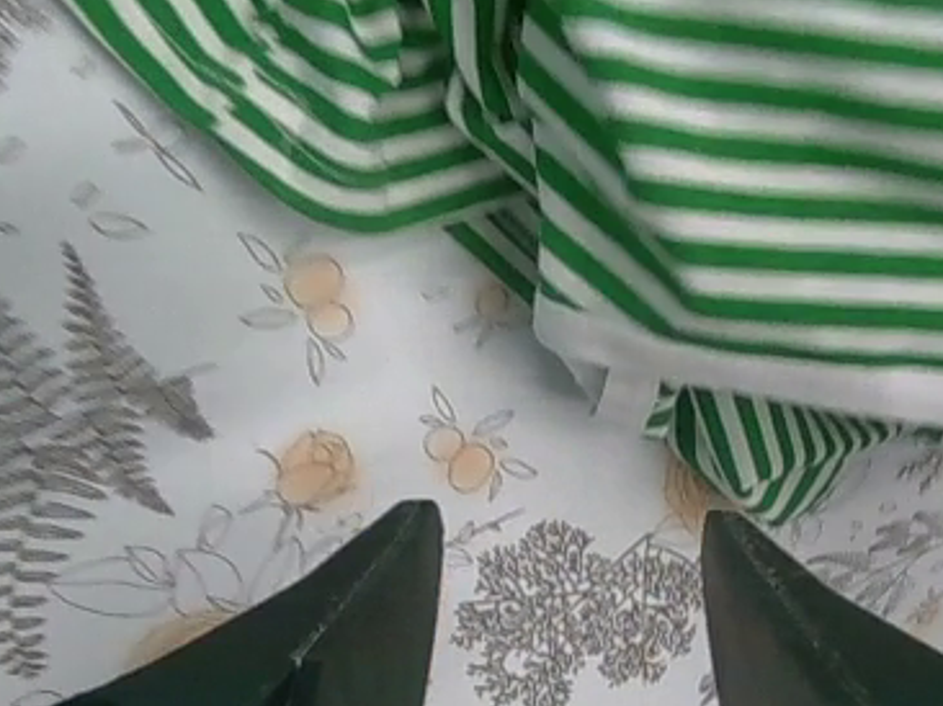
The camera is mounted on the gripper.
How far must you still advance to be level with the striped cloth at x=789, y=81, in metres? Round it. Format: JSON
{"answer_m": 0.07}
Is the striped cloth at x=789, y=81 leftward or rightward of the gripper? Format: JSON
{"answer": "right"}
